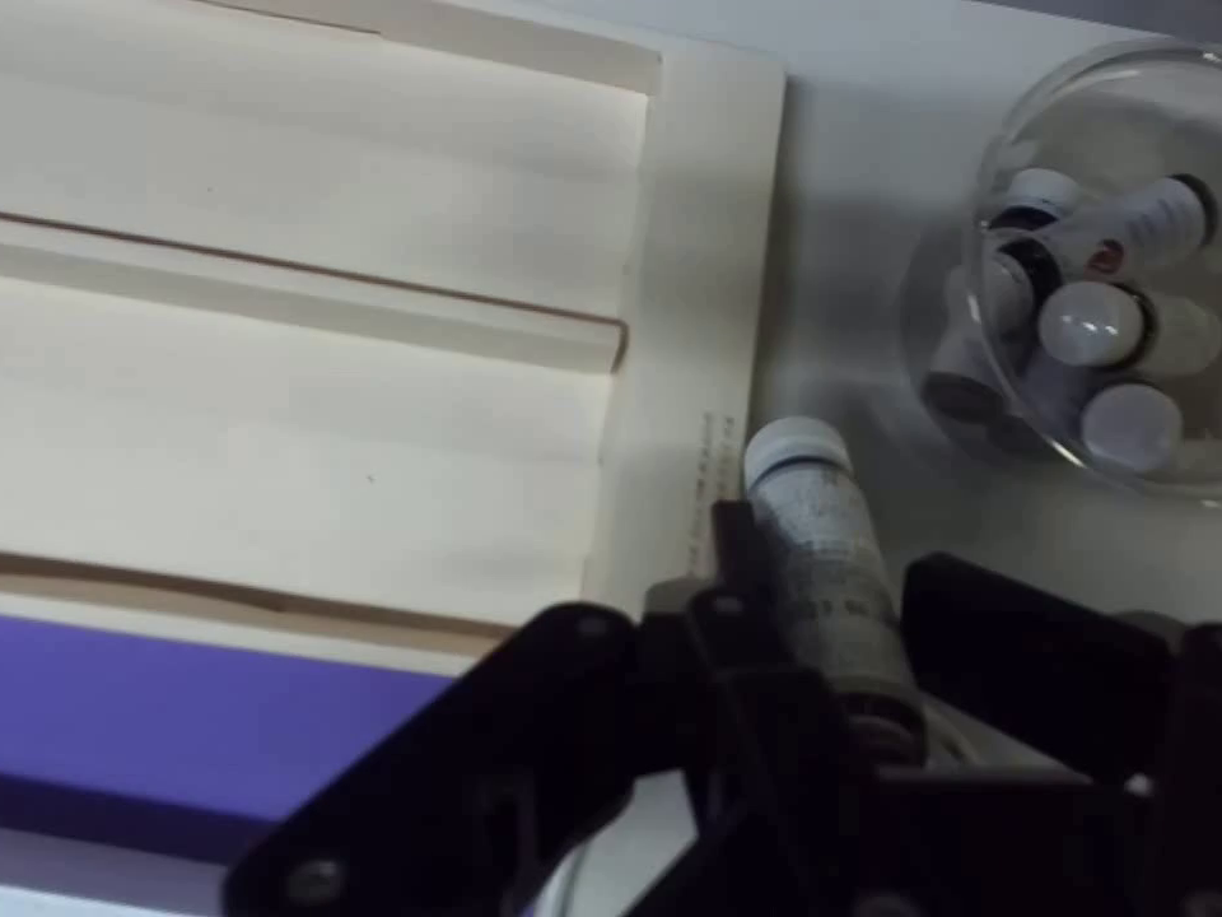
How much is the width of the small white-capped bottle @ 1133,415?
Answer:
0.026 m
camera to the small white-capped bottle @ 1133,415 distance pls
Answer:
0.251 m
